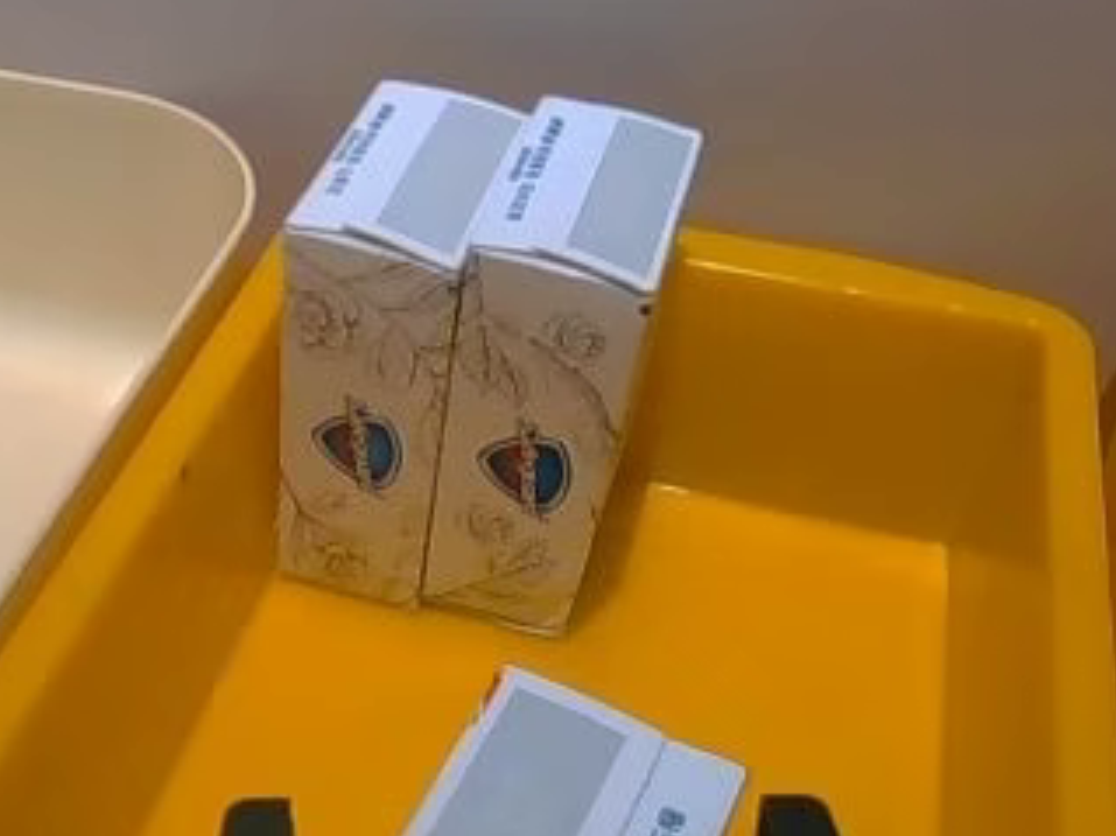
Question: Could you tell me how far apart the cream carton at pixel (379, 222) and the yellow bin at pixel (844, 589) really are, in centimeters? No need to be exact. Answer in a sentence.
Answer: A straight line from the cream carton at pixel (379, 222) to the yellow bin at pixel (844, 589) would be 15 cm long.

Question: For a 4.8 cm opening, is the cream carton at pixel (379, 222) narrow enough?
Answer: yes

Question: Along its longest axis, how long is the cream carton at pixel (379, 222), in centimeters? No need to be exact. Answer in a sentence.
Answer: The estimate for the length of the cream carton at pixel (379, 222) is 11 cm.

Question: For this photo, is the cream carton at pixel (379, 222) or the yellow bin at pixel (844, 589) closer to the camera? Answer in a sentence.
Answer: Measured from the camera, the closer of the cream carton at pixel (379, 222) and the yellow bin at pixel (844, 589) is the cream carton.

